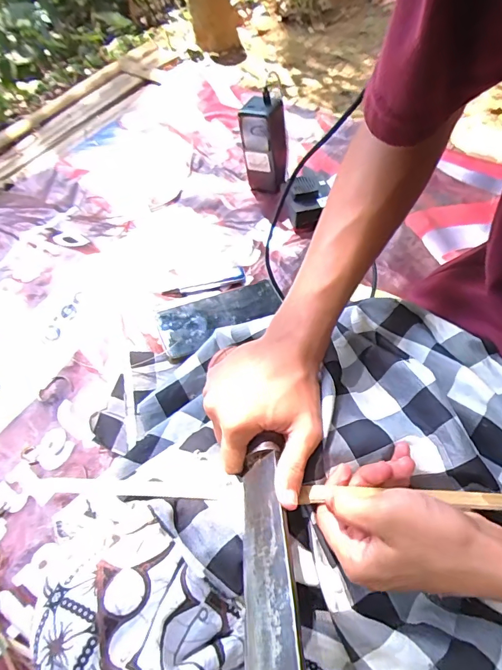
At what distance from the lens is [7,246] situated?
63.7 cm

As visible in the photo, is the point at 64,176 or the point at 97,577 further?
the point at 64,176

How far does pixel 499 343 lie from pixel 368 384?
105 millimetres

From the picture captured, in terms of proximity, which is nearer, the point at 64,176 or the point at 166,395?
the point at 166,395

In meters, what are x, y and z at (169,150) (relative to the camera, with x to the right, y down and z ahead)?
(-0.153, -0.344, 0.771)

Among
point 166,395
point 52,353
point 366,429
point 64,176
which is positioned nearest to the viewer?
point 366,429

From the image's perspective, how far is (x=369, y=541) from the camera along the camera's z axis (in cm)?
25.3

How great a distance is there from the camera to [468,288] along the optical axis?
0.35 m

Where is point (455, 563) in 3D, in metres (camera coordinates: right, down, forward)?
(0.111, 0.124, 0.225)

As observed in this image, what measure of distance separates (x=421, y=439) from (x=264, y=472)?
0.12m

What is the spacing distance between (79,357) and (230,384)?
284 millimetres

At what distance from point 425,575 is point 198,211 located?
583mm

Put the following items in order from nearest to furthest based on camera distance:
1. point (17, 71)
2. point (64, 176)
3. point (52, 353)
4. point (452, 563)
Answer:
point (452, 563) < point (52, 353) < point (64, 176) < point (17, 71)

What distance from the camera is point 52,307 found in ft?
1.84

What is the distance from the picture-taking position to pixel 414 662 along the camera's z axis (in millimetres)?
254

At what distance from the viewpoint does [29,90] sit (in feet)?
7.03

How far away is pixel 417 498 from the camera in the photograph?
238 millimetres

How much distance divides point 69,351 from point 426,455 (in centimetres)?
42.6

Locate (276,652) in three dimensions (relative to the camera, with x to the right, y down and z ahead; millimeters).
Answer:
(13, 171, 223)

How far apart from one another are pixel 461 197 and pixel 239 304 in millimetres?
395

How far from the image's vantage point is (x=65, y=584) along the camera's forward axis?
273mm

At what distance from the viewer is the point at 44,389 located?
508 millimetres

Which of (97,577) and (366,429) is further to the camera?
(366,429)
